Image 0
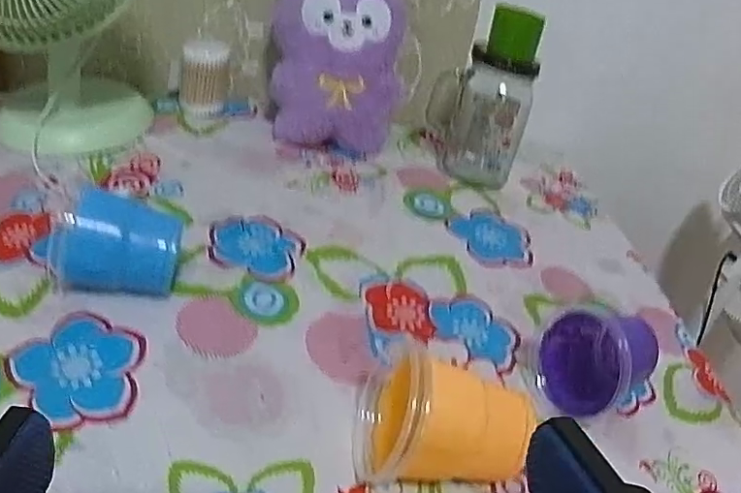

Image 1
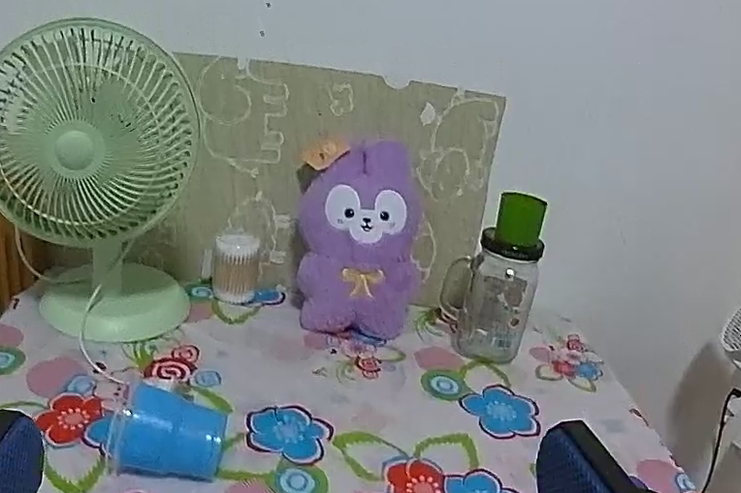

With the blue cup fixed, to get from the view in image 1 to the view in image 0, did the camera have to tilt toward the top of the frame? no
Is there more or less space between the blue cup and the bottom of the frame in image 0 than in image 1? more
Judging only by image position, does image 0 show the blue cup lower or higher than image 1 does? higher
